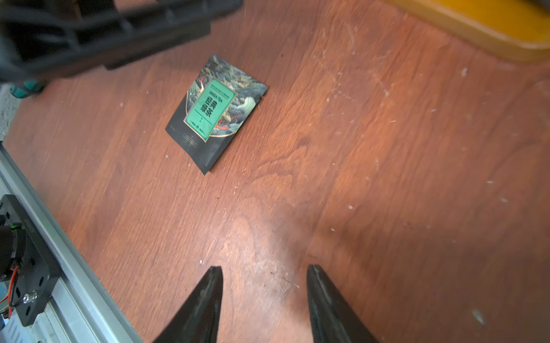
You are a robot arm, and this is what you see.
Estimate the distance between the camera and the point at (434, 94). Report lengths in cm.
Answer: 12.2 centimetres
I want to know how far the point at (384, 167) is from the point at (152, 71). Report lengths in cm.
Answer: 25.2 centimetres
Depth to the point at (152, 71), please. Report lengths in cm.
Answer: 22.3 centimetres
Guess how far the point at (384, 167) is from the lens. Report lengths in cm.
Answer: 12.6 centimetres
